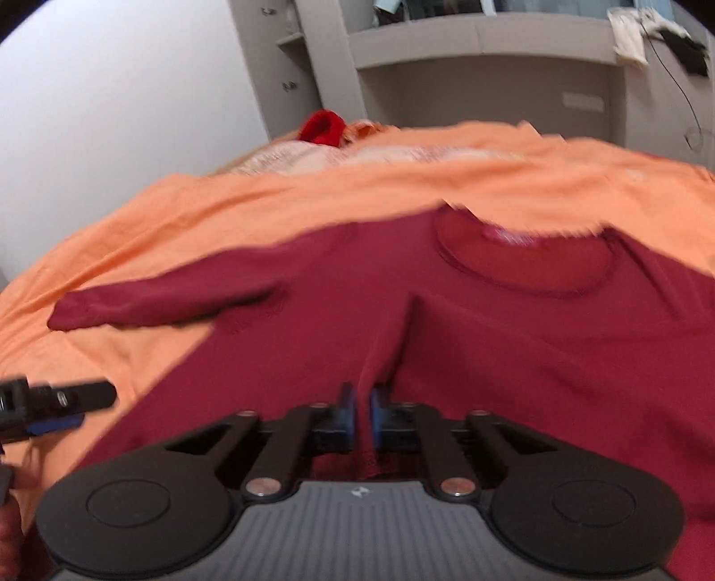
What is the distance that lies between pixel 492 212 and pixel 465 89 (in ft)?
6.250

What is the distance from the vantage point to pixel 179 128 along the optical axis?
4.385 feet

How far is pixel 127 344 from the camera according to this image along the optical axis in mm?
278

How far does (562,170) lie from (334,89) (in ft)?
5.465

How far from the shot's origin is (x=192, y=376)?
233 millimetres

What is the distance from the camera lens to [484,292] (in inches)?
9.59

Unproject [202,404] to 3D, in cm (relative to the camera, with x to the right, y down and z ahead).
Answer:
(-11.3, 6.5, 20.9)

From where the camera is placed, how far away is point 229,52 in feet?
4.403

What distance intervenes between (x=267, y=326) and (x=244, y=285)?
67mm

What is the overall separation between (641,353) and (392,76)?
7.154 feet

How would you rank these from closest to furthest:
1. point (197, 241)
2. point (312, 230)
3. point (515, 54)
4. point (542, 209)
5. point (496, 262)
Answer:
point (496, 262) < point (542, 209) < point (312, 230) < point (197, 241) < point (515, 54)

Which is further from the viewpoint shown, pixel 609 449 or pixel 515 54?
pixel 515 54

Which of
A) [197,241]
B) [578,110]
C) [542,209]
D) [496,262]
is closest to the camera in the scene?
[496,262]

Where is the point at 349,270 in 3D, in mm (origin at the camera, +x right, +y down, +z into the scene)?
(-11, -38, 296)

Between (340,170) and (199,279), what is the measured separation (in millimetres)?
316

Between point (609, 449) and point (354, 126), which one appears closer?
point (609, 449)

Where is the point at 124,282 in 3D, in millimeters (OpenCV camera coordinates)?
(-353, -45, 400)

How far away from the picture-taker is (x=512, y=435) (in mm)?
79

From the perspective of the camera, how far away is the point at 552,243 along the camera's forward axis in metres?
0.260

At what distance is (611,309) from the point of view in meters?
0.193

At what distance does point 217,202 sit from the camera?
0.518 m

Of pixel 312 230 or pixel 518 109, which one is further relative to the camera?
pixel 518 109

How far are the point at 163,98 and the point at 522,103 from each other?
78.57 inches
